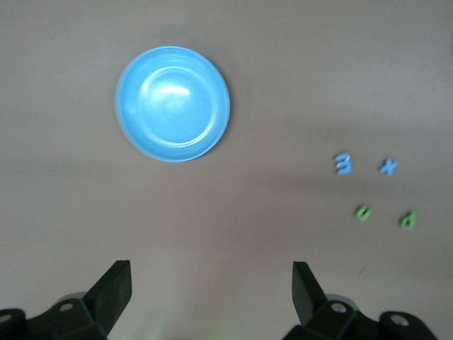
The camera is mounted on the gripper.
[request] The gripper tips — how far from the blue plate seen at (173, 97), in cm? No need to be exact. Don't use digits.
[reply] forty centimetres
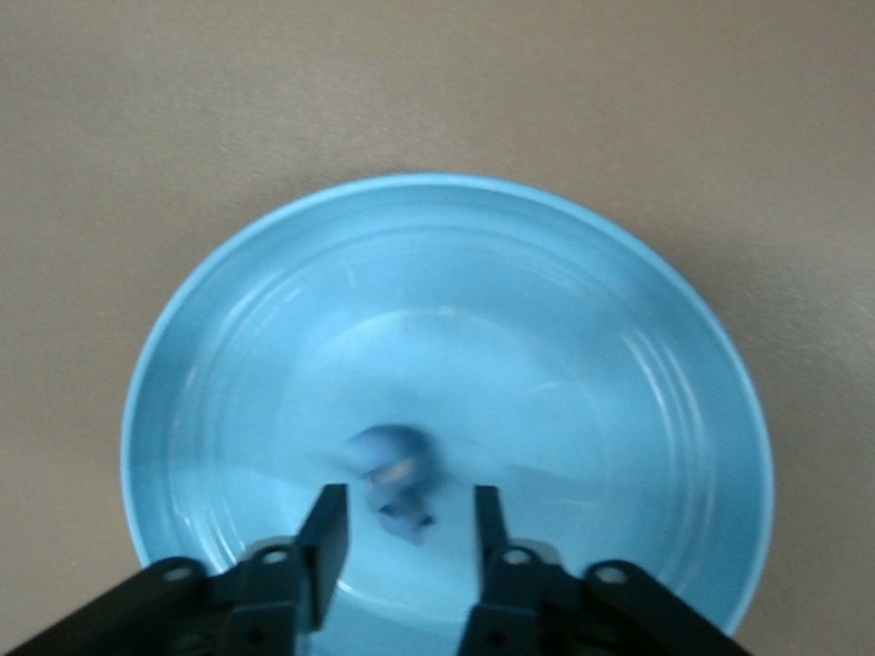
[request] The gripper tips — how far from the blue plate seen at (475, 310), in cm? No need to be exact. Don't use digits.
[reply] seven centimetres
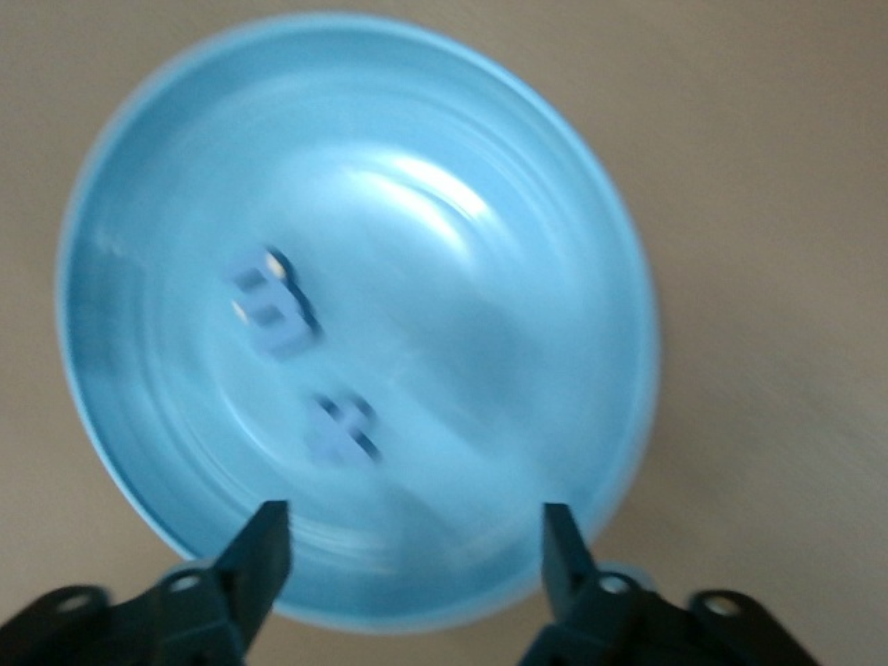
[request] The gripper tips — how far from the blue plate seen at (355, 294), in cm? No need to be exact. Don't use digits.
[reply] eight centimetres
